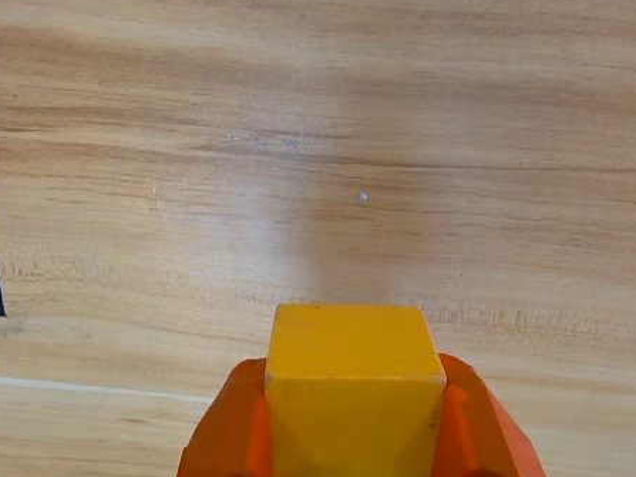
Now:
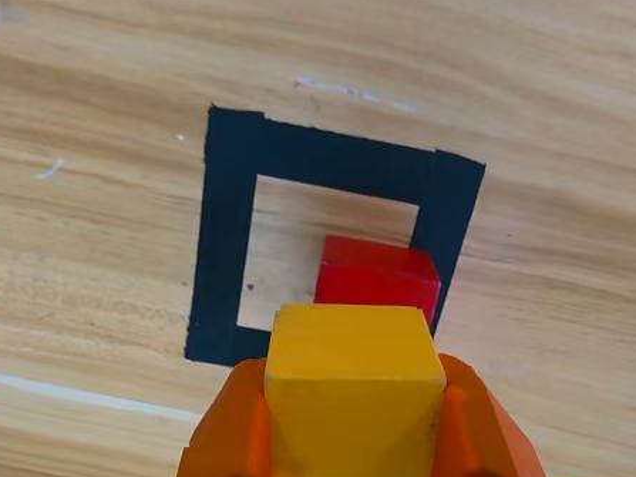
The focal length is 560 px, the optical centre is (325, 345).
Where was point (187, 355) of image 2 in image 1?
out of view
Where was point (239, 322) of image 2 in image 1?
out of view
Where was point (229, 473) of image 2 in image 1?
on the gripper
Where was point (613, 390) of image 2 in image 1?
[218, 277]
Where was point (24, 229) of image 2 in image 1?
out of view
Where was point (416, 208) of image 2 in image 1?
out of view
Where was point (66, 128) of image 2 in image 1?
out of view
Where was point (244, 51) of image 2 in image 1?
out of view
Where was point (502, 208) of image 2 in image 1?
out of view
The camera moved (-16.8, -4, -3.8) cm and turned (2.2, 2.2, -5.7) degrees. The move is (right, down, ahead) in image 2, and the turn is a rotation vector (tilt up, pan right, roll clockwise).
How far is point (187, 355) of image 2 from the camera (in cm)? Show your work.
Match in image 1: out of view, so can't triangulate
Depth by eye ≈ 24.2 cm
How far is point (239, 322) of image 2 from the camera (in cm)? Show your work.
Match in image 1: out of view, so can't triangulate
Depth by eye ≈ 23.5 cm
